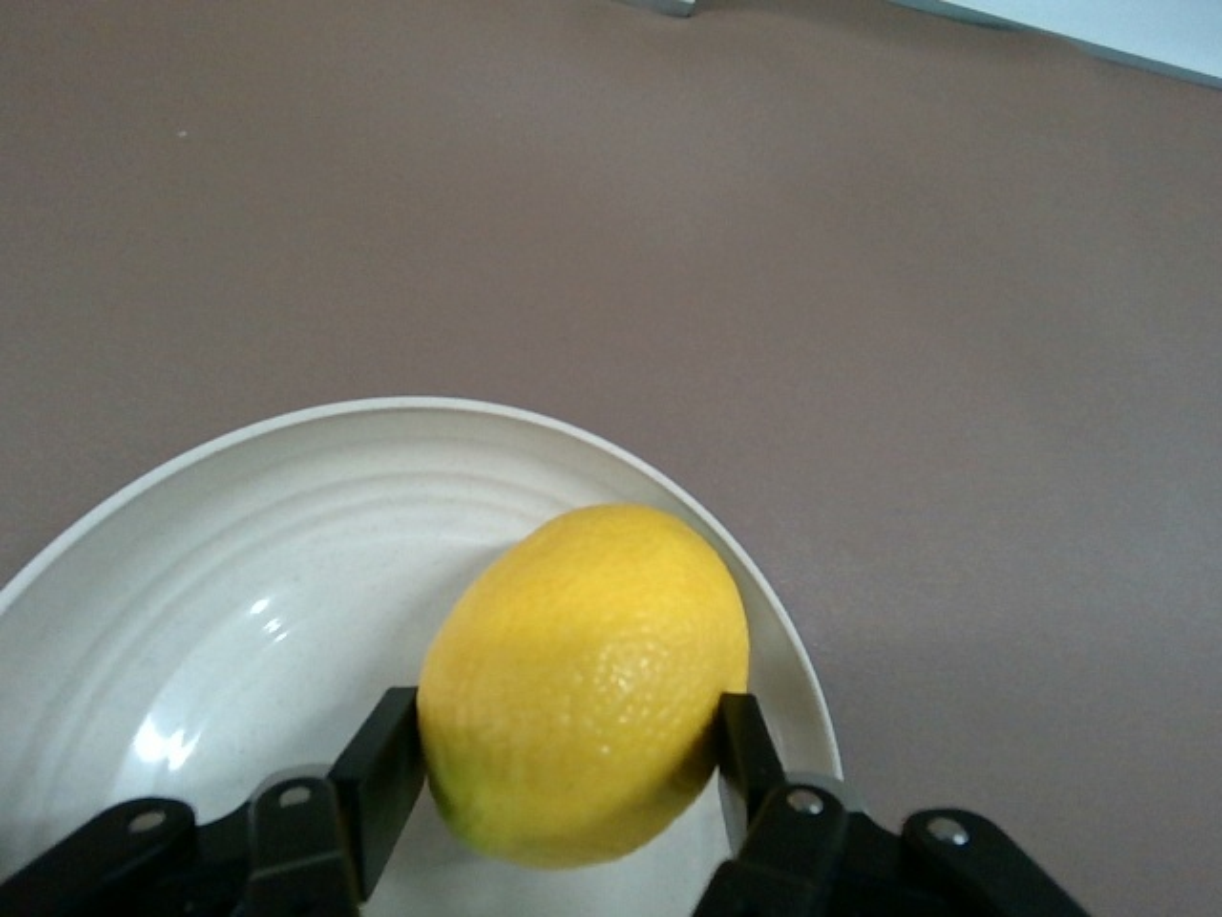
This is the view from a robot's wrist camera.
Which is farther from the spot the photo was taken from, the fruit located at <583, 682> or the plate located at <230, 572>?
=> the plate
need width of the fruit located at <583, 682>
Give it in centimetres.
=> 5.6 centimetres
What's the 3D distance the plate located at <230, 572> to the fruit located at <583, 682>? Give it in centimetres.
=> 8.9 centimetres
